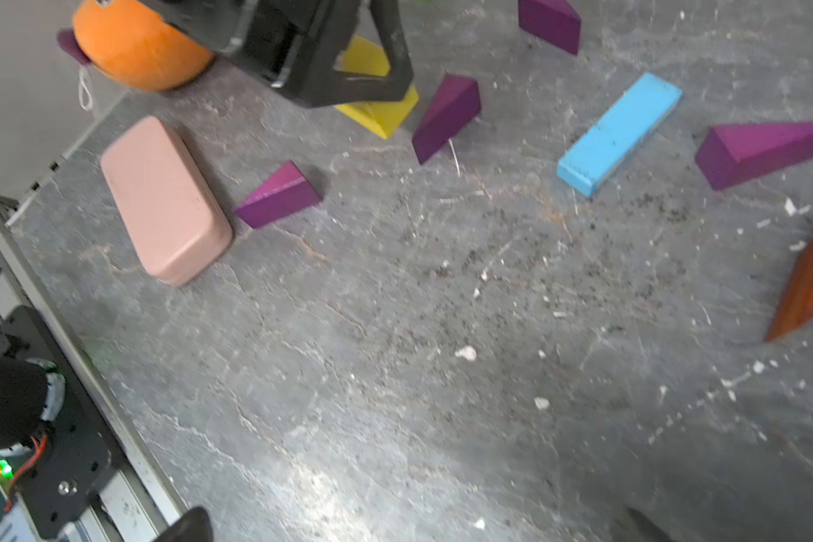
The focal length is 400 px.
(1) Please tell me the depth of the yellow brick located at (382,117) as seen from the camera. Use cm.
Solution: 21.4 cm
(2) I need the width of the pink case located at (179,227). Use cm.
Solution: 7.2 cm
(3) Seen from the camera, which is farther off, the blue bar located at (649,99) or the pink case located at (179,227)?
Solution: The pink case
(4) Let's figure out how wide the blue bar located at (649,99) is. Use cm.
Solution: 2.9 cm
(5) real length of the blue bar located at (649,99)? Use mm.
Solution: 91 mm
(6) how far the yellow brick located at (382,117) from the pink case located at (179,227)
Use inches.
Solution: 8.0 in
